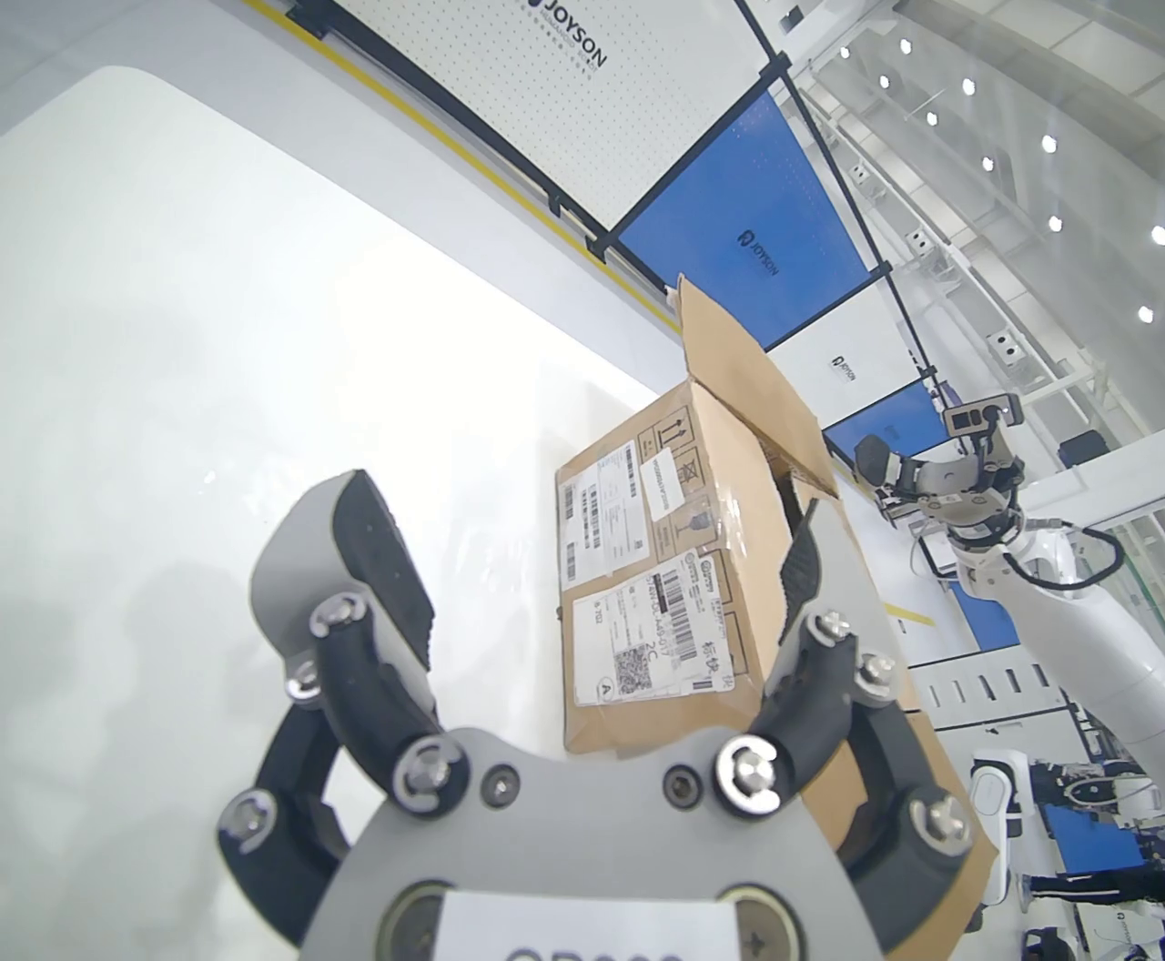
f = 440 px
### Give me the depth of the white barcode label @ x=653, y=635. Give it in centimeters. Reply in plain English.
The estimated depth of the white barcode label @ x=653, y=635 from the camera is 28.5 centimeters.

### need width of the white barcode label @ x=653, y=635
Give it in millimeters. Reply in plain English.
From the image, the width of the white barcode label @ x=653, y=635 is estimated at 78 millimeters.

